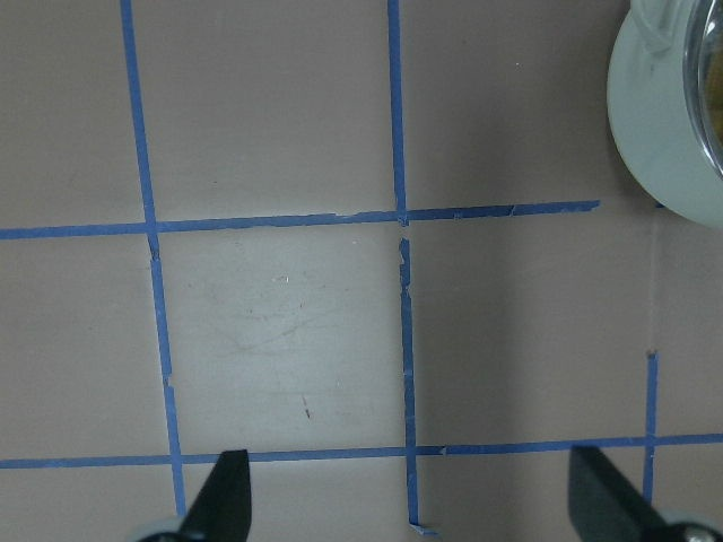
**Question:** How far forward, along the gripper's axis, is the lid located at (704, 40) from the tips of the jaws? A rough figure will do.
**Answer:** 20 cm

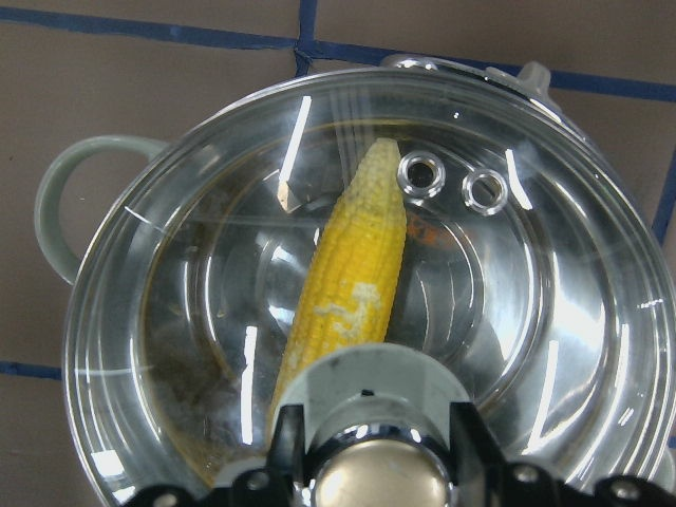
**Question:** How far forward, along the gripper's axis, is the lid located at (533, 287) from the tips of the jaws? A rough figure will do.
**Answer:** 10 cm

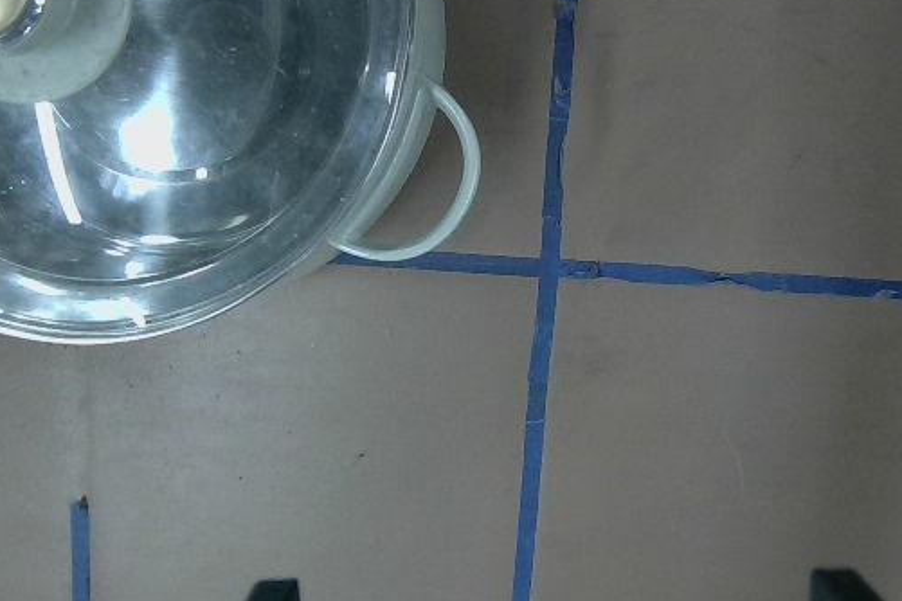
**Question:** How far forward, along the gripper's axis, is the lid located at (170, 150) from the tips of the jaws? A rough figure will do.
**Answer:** 21 cm

